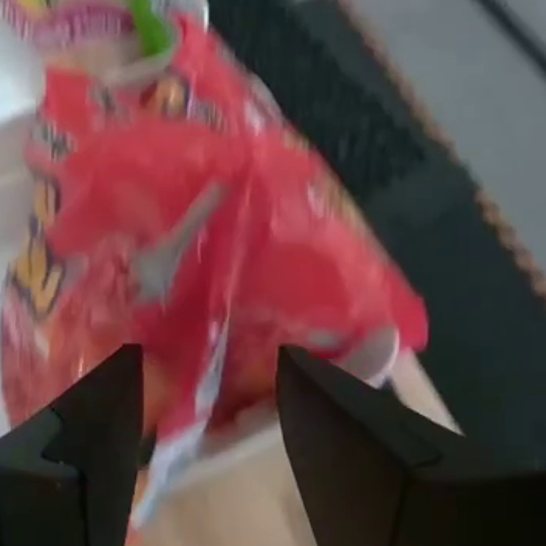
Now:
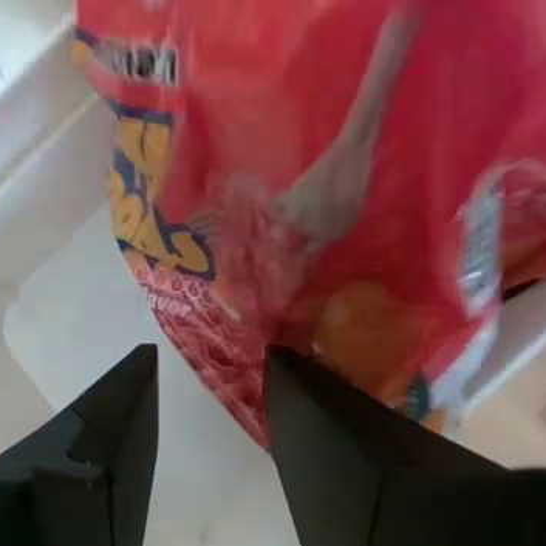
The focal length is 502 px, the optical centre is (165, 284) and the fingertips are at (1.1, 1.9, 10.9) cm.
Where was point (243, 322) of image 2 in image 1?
[48, 360]
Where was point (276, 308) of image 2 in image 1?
[81, 351]
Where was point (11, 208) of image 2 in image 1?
out of view
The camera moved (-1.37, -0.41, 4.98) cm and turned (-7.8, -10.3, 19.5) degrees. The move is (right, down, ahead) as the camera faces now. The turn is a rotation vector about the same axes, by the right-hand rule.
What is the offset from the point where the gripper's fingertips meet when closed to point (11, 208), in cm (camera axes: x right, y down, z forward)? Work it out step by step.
Match in image 1: out of view, so can't triangulate
Estimated depth ≈ 17.6 cm
Right of the camera = (x − centre x) × depth / focal length = (11 − 165) × 17.6 / 502 = -5.4 cm
Down from the camera = (y − centre y) × depth / focal length = (208 − 284) × 17.6 / 502 = -2.7 cm
Offset = (right, down, depth) − fingertips = (-5.4, -2.7, 17.6) − (1.1, 1.9, 10.9) = (-6.5, -4.6, 6.7) cm
Would closing now pinch that exact spot? no
